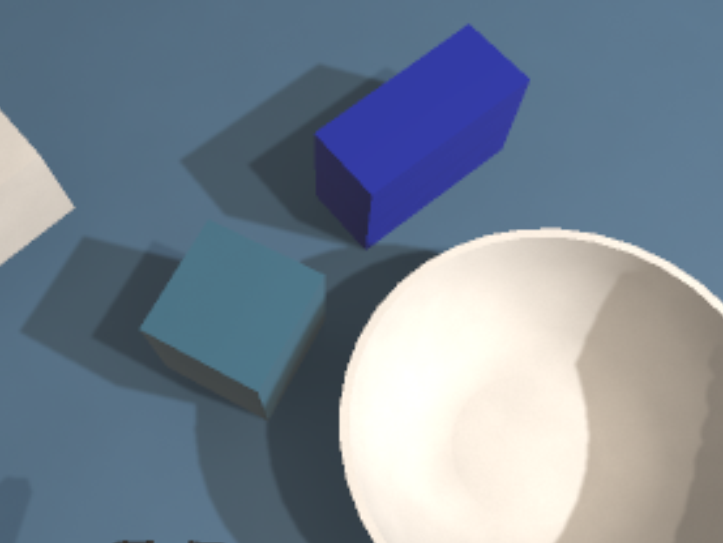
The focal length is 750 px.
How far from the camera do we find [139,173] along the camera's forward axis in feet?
1.028

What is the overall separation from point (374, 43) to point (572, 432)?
0.605ft

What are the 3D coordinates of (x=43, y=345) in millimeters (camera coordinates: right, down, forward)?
(-126, 29, 282)

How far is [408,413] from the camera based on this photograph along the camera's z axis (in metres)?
0.268

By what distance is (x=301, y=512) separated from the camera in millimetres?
262

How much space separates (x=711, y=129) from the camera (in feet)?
1.085

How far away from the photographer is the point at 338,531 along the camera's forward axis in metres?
0.260

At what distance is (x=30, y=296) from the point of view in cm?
29.0

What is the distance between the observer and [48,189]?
285mm

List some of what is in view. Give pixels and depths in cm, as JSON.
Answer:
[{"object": "block", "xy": [238, 319], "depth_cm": 24.2}, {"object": "bowl", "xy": [567, 447], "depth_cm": 27.2}]

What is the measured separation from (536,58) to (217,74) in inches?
5.37

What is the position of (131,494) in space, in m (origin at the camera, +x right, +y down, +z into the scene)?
(-0.084, 0.082, 0.261)

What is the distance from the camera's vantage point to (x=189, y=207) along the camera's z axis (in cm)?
30.8
